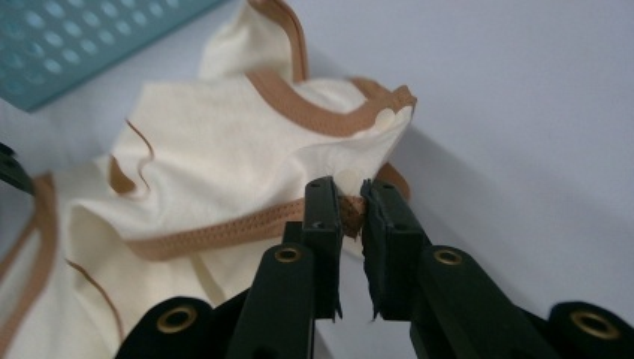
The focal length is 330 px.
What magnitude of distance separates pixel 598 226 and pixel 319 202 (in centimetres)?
12.9

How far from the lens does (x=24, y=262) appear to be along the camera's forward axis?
0.181 metres

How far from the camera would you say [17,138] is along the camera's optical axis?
9.77 inches

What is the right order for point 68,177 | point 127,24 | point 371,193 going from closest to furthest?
point 371,193, point 68,177, point 127,24

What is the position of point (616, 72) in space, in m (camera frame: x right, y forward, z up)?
(0.163, 0.176, 0.058)

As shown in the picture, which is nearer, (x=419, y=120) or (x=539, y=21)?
(x=419, y=120)

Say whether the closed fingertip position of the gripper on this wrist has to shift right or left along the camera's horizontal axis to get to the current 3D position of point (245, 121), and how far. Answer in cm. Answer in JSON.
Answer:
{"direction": "left", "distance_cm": 4.4}

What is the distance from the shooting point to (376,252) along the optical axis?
3.22 inches

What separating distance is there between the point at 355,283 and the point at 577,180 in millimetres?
114

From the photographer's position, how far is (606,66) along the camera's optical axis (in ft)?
0.588

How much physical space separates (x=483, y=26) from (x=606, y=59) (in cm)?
7.0

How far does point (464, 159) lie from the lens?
6.51 inches

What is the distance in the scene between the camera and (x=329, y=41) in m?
0.238

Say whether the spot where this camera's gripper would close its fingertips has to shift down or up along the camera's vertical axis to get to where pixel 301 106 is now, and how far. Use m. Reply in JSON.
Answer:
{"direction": "up", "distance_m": 0.043}

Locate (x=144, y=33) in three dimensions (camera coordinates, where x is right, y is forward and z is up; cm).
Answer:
(-14.4, 27.1, 12.2)

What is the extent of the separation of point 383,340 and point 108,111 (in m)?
0.246

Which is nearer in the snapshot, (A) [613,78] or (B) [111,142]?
(A) [613,78]

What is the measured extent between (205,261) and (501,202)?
14.1 centimetres

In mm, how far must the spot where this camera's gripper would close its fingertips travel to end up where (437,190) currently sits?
69

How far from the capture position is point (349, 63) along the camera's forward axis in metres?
0.221

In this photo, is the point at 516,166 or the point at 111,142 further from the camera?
the point at 111,142

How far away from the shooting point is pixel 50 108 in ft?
0.854

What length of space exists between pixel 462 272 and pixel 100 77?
31.2 centimetres

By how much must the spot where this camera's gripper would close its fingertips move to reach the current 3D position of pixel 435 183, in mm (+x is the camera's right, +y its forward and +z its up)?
(50, 49, 5)

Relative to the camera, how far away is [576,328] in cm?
5.3

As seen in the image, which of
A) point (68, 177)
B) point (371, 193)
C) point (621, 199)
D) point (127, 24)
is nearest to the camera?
point (371, 193)

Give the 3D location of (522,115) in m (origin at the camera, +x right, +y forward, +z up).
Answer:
(0.110, 0.173, 0.034)
